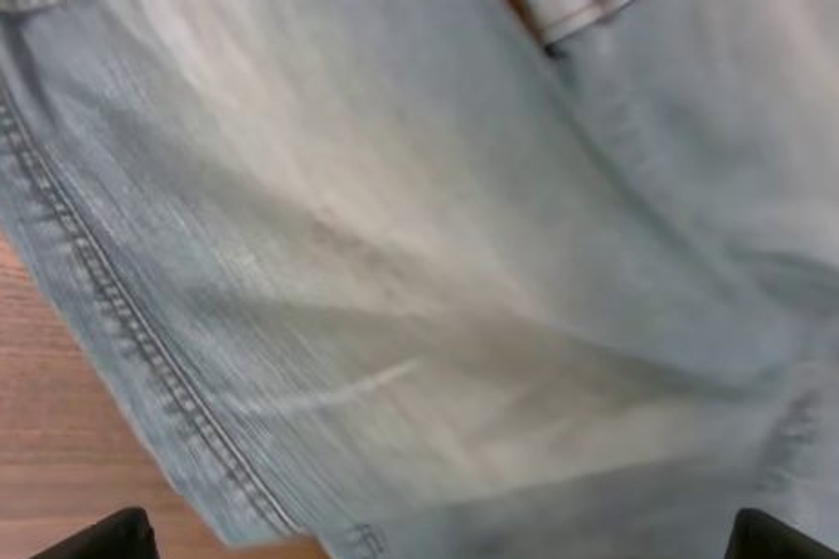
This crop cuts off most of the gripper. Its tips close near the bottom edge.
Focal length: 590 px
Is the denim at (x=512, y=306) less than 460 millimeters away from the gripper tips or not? Yes
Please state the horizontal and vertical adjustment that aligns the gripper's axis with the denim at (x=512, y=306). 30 millimeters to the right and 40 millimeters down
